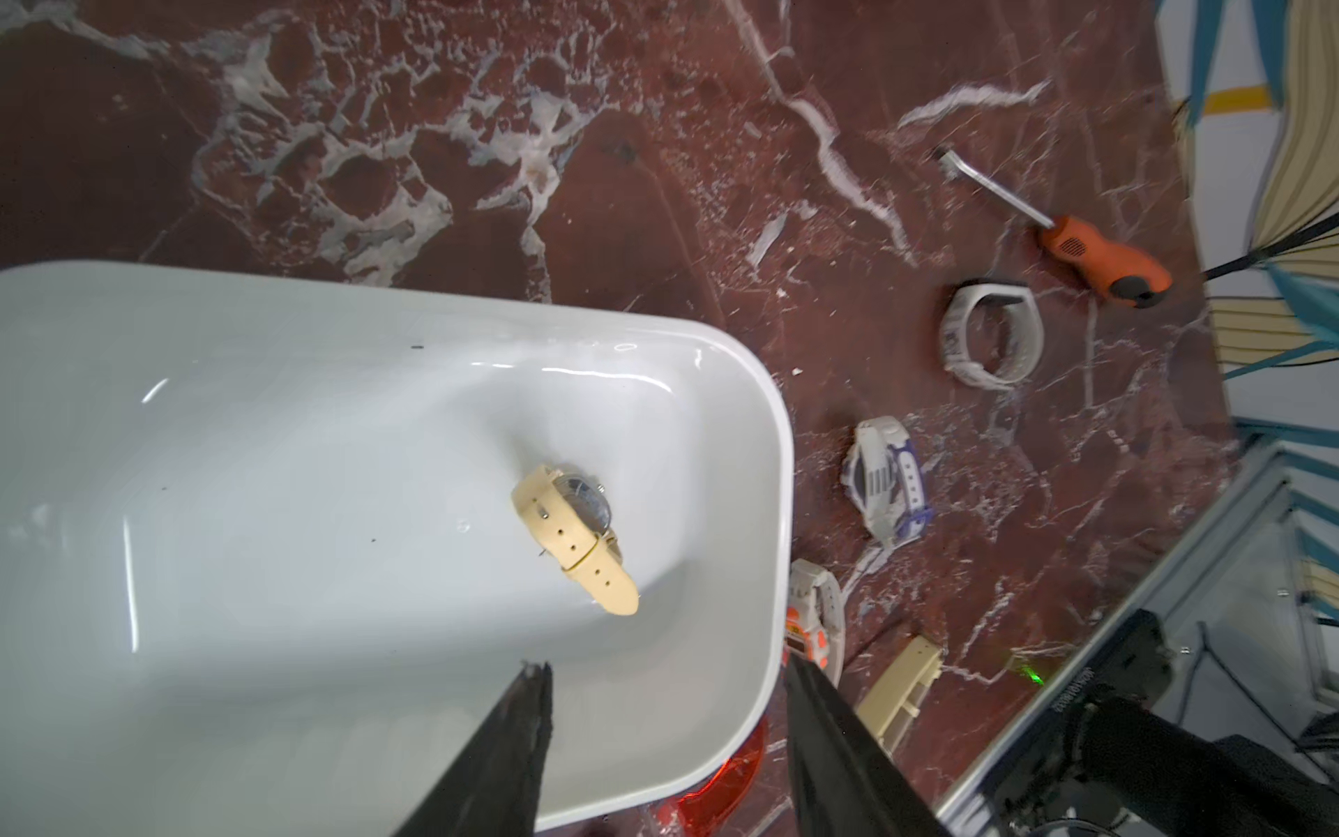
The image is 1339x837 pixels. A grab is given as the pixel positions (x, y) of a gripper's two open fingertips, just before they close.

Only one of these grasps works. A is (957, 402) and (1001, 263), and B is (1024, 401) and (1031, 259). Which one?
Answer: A

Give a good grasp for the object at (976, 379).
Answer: [[983, 259], [985, 408]]

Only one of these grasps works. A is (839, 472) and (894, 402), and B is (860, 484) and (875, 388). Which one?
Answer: A

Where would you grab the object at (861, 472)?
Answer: [[845, 407], [893, 551]]

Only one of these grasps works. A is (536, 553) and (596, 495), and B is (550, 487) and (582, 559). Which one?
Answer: A

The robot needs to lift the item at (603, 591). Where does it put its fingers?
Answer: [[534, 569], [611, 497]]

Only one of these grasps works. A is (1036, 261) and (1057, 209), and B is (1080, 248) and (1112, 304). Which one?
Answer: A

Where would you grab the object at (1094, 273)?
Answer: [[1035, 262], [1054, 205]]

